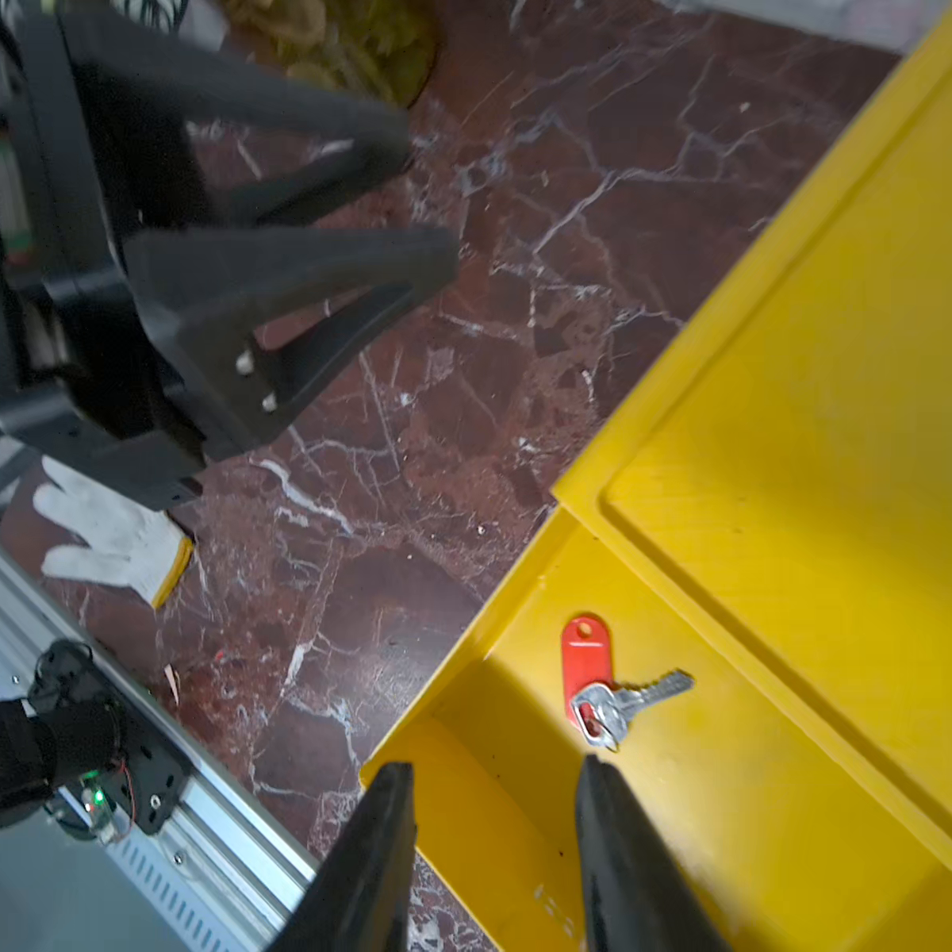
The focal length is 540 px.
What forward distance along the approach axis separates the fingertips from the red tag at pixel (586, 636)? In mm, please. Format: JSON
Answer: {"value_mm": 126}
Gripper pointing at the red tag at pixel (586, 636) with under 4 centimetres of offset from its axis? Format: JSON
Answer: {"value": false}
